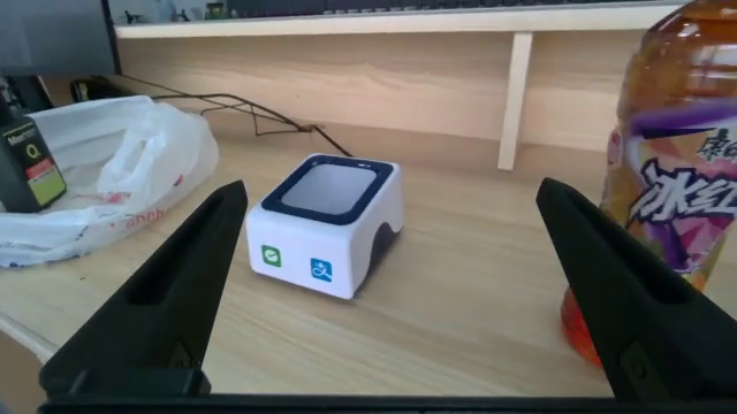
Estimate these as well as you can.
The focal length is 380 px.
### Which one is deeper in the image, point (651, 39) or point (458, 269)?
point (458, 269)

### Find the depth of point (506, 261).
318 mm

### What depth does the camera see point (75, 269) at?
349 mm

